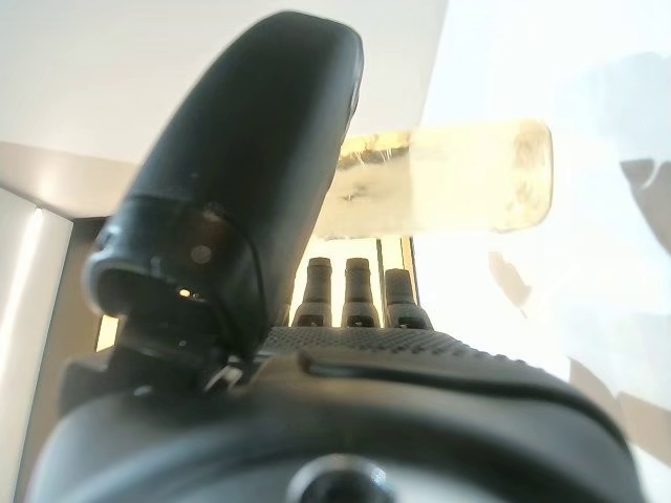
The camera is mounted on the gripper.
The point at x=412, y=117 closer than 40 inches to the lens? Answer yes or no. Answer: Yes.
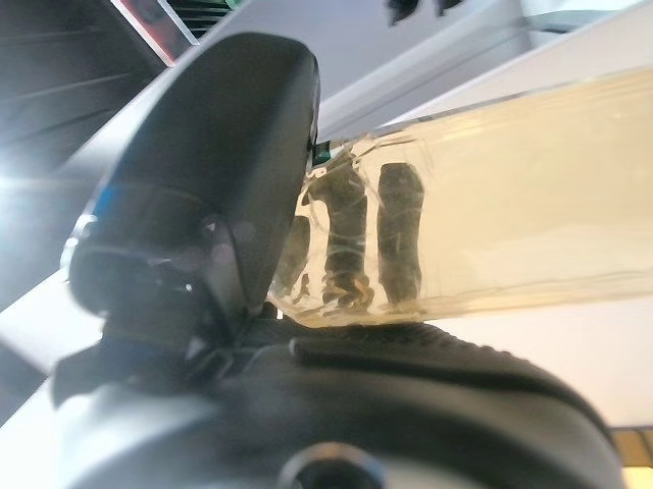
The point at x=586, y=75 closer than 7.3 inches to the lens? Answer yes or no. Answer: No.
